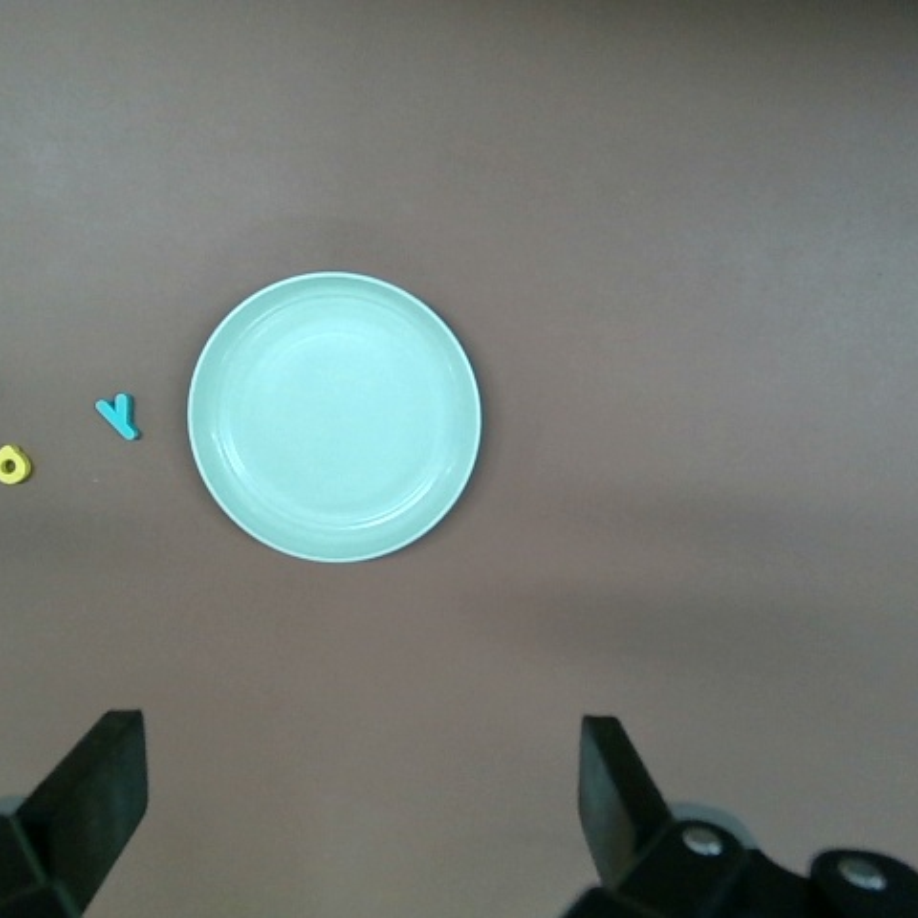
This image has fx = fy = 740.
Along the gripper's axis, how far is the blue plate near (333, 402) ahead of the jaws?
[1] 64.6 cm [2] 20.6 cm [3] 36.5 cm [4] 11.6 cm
[3]
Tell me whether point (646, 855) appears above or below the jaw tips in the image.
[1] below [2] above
[1]
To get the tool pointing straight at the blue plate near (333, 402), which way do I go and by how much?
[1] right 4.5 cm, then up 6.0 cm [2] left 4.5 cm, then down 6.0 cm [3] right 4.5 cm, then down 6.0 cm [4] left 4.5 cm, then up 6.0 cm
[4]
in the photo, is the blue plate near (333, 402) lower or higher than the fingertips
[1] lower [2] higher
[2]
